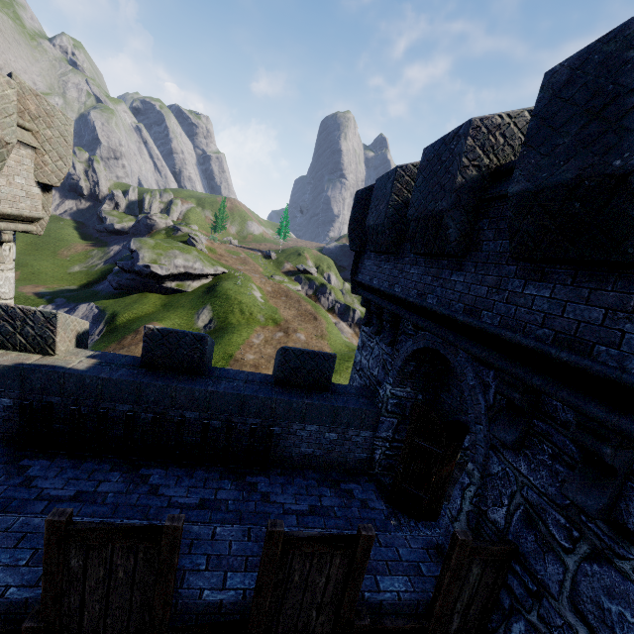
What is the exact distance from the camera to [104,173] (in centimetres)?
7900

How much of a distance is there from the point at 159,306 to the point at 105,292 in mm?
10716

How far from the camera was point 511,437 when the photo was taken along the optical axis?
12.3ft

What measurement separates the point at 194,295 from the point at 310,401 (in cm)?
4095

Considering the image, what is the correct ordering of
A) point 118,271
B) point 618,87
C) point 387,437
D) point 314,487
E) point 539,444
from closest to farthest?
point 618,87
point 539,444
point 314,487
point 387,437
point 118,271

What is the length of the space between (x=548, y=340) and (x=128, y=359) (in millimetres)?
7884

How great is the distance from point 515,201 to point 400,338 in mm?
4455

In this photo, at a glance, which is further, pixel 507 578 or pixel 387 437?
pixel 387 437

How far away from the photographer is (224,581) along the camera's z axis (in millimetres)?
3648

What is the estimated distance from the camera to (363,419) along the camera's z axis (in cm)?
738

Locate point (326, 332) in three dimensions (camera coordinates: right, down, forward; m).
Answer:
(1.27, 2.08, 42.84)

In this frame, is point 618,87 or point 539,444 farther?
point 539,444

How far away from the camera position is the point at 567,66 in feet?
9.37

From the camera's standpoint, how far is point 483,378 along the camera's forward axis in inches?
179

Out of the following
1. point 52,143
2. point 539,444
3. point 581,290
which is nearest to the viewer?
point 581,290

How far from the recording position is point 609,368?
251 centimetres

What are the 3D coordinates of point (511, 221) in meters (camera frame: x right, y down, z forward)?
(2.06, -1.01, 3.35)

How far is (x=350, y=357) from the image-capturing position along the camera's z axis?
36875 millimetres

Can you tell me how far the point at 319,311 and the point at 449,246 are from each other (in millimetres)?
43500

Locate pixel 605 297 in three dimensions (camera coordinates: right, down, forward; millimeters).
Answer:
(2437, -163, 2676)

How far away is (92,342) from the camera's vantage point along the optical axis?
37344 millimetres

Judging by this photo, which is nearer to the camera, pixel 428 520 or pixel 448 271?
pixel 448 271

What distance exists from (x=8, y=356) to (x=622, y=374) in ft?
30.7
